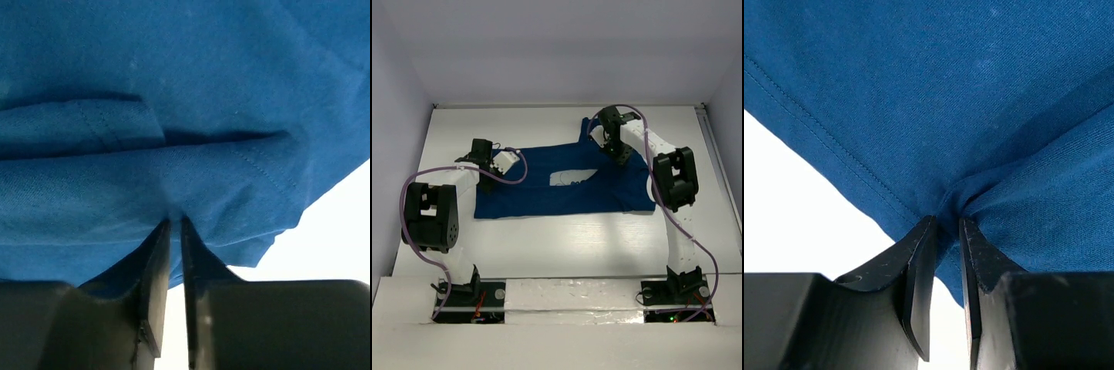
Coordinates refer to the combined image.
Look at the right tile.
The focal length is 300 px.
In this wrist-cam shot, is the t-shirt at (1017, 100) on the left or the right side of the fingers?
Answer:
Right.
In the approach direction, what's the distance between the fingertips and the t-shirt at (1017, 100)?
Answer:
0.018 m.
